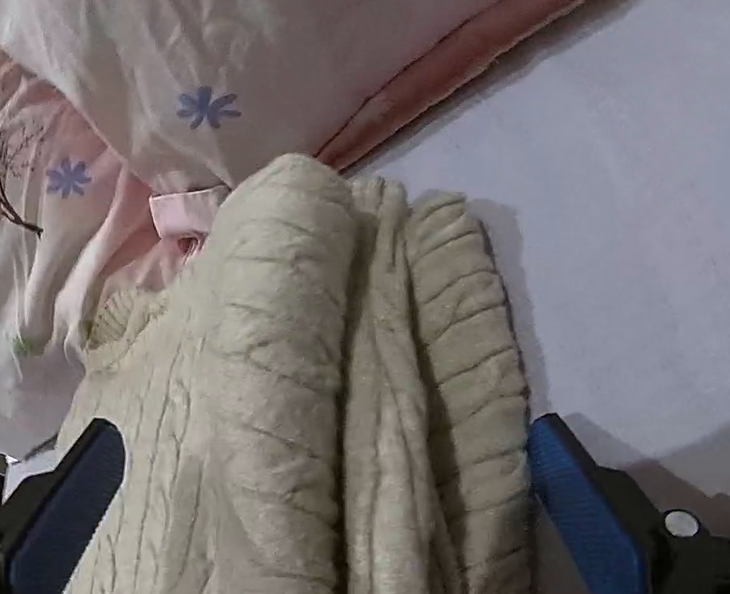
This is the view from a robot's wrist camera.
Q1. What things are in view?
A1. a cream knit garment, floral fabric, a pale surface, gripper fingers

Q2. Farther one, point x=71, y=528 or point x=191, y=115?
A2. Point x=191, y=115.

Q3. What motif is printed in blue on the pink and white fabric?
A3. flowers

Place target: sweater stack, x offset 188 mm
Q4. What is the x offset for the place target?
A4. 188 mm

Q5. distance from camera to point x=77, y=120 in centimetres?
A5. About 22.8 cm.

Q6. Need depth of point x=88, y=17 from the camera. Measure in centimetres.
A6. About 13.2 cm.

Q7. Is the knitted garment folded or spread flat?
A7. folded

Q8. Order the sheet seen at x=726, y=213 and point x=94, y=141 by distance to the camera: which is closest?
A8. The sheet seen at x=726, y=213.

